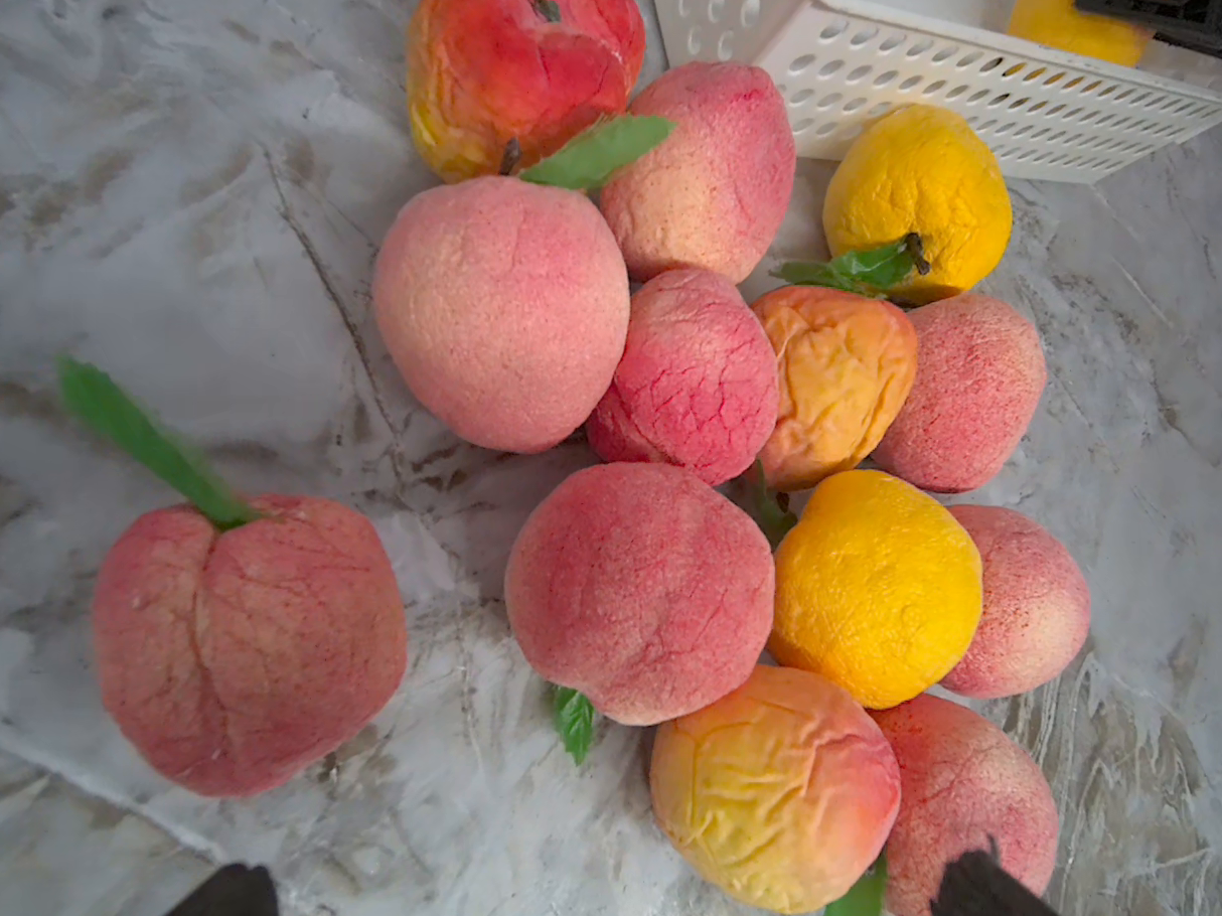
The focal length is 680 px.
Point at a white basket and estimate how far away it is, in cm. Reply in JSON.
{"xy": [861, 49], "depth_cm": 22.7}
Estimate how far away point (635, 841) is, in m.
0.221
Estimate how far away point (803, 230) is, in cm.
30.6
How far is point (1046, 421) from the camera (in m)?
0.366
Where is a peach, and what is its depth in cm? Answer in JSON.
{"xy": [773, 771], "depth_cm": 18.1}
